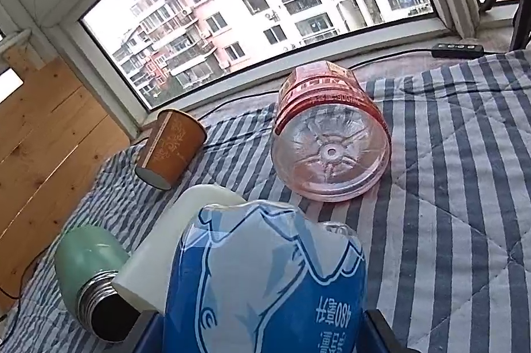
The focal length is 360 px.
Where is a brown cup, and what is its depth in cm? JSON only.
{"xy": [176, 137], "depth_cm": 42.8}
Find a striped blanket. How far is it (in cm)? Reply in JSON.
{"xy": [488, 276], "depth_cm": 16.6}
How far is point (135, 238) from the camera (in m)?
0.403
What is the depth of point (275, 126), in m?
0.241
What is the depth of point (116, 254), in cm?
29.4
